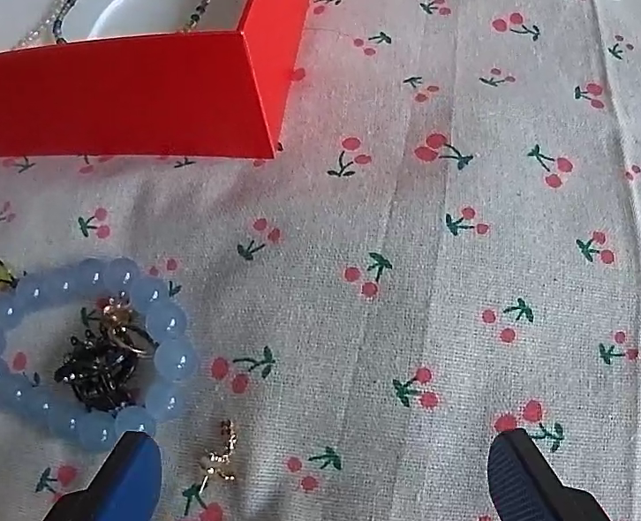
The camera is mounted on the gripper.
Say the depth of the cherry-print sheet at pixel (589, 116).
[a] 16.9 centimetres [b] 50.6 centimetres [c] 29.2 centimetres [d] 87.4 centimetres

a

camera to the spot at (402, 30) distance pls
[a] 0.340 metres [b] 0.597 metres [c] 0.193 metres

c

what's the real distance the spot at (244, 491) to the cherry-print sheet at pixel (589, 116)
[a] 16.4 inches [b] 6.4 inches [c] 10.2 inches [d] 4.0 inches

b

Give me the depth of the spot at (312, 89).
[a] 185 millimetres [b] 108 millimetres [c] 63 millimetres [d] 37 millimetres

a

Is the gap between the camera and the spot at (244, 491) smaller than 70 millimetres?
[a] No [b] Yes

a

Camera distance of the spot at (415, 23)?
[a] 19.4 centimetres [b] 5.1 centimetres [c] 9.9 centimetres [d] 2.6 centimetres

a

